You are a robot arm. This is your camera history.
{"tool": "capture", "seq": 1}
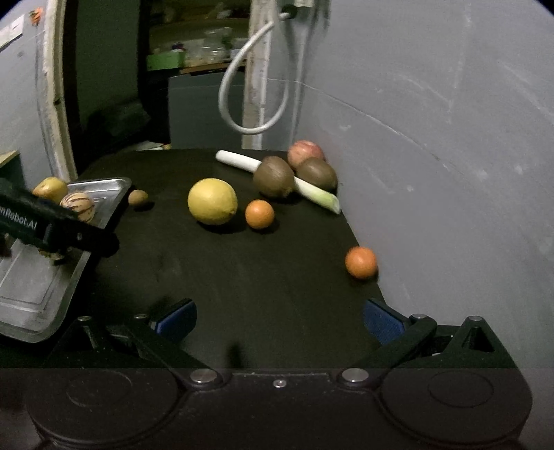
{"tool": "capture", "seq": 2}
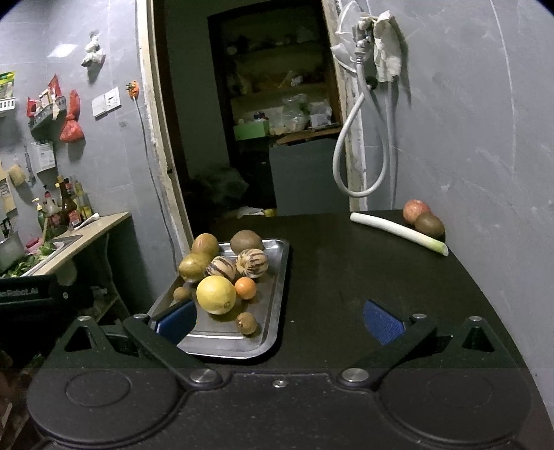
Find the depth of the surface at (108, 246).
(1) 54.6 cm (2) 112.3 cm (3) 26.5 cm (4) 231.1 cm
2
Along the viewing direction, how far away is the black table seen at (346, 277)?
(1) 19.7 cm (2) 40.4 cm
2
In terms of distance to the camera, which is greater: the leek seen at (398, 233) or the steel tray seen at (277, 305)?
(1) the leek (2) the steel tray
1
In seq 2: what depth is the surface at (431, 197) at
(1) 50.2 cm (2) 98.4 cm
1
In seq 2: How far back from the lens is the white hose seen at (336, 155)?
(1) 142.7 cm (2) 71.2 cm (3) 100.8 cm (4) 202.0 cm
2
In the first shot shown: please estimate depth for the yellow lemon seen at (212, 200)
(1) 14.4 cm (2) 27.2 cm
2
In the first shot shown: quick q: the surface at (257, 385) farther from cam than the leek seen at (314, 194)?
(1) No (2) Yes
1
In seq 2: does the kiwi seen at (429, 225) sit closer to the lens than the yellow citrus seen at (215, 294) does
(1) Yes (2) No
2
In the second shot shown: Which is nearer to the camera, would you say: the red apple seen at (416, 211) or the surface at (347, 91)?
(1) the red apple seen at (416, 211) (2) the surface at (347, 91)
1
